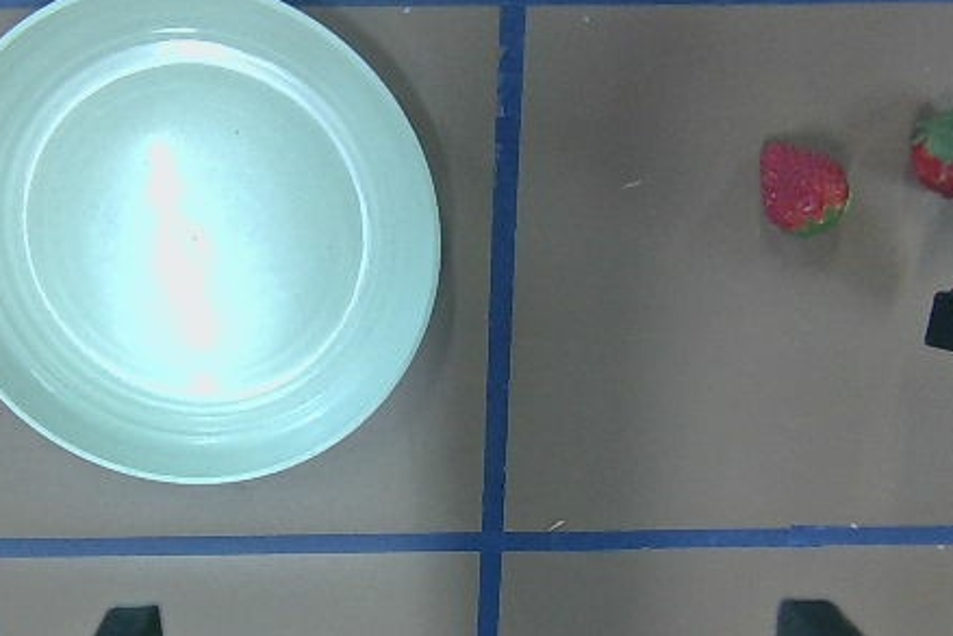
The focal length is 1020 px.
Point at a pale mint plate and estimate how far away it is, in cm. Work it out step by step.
Location: (183, 222)
Opposite edges: (7, 404), (357, 54)
Size in the image = √((357 - 7)² + (404 - 54)²) = 495 px
Actual size ≈ 19.6 cm
Depth = focal length · actual size / size in the image = 1020 · 19.6 / 495 = 40.4 cm
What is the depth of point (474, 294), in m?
0.43
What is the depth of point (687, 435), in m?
0.45
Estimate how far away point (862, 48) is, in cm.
39.4
